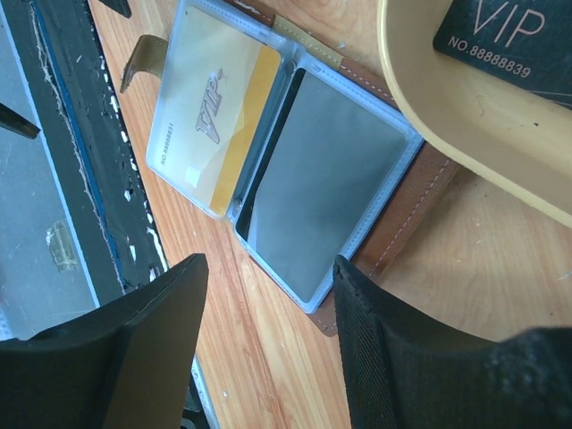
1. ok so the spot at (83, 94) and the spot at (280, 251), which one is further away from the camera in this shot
It's the spot at (83, 94).
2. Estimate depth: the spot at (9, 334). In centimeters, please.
It's about 55.2 centimetres away.
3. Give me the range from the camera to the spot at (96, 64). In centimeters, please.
Depth: 26.1 centimetres.
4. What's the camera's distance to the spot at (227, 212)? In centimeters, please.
Roughly 19.4 centimetres.
